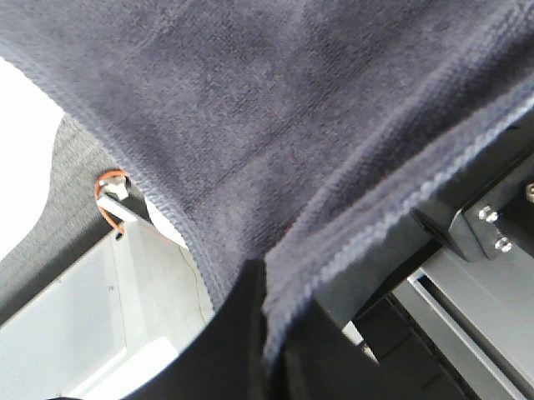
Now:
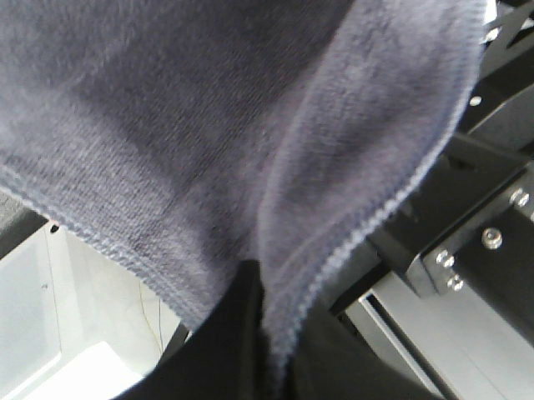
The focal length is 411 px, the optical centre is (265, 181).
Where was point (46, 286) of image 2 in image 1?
[112, 288]
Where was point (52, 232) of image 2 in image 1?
[117, 239]
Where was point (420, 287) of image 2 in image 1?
[466, 249]
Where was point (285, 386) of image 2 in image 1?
on the gripper
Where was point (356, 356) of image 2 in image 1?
on the gripper
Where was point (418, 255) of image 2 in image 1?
[460, 210]
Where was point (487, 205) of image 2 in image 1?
[528, 158]
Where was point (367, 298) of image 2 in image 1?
[419, 280]
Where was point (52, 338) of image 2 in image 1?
[118, 335]
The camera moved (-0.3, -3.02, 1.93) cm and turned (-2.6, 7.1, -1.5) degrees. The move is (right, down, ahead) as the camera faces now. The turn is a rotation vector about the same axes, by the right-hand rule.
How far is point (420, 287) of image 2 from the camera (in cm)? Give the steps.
In image 1: (466, 249)
Lens distortion: small
With the camera's turn undone = (466, 249) rotated by (2.6, -7.1, 1.5) degrees = (404, 231)
Shift in y = 231 − 287 = -56 px
Pixels from centre = 231 − 181 = 50 px
Depth = (focal length × move down − pixels from centre × move ahead) ÷ shift = (411 × (-3.02) − 50 × 1.93) ÷ (-56) = (-1241.22 − 96.5) ÷ (-56) = -1337.72 ÷ (-56) = 23.9 cm
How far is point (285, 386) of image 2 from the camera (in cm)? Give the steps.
In image 1: it moves with the camera, so can't triangulate
Depth ≈ 7.7 cm
